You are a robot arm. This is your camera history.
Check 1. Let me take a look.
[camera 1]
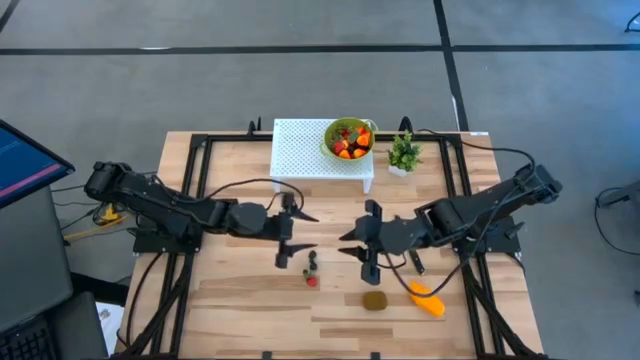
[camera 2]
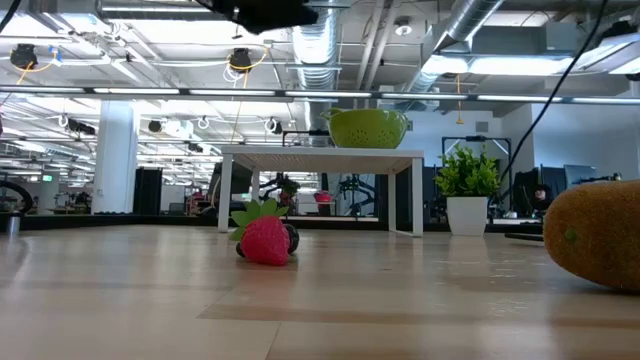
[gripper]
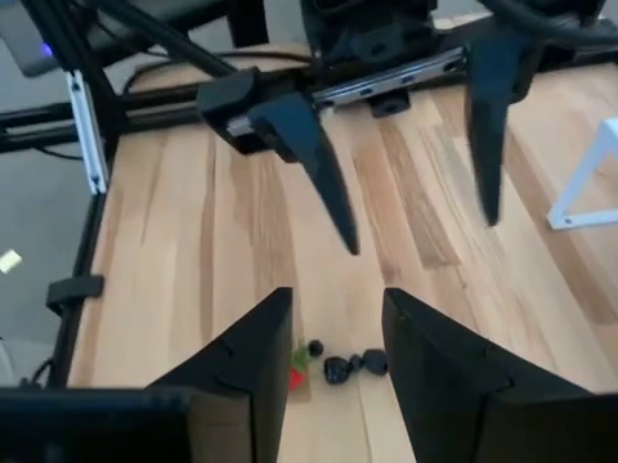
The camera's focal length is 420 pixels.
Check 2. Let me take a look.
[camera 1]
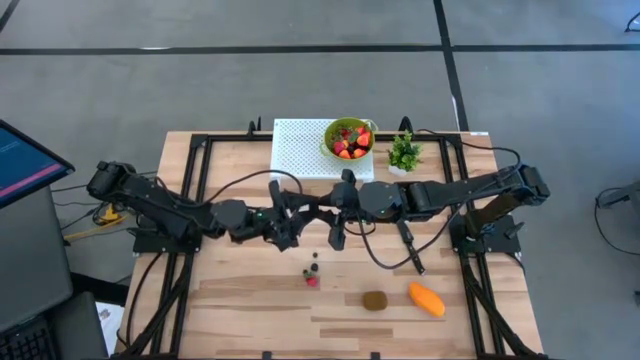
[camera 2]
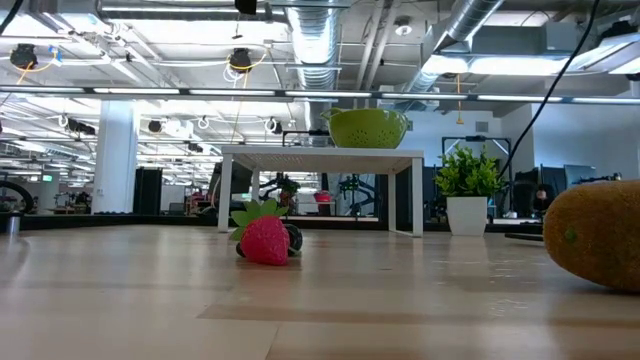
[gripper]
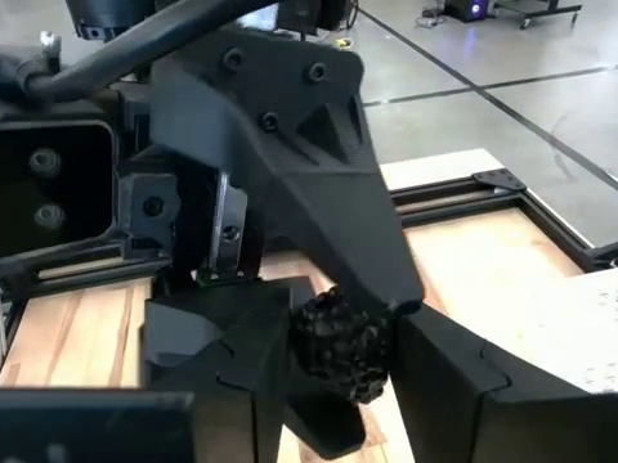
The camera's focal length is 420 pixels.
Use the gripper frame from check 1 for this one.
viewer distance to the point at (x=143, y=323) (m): 0.423
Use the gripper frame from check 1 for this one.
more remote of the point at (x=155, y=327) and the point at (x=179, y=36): point at (x=179, y=36)
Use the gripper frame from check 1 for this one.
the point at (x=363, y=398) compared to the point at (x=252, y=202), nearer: point at (x=363, y=398)
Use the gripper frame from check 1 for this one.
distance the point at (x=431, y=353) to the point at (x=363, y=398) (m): 0.318
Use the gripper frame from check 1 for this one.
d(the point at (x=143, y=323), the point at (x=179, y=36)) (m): 0.344
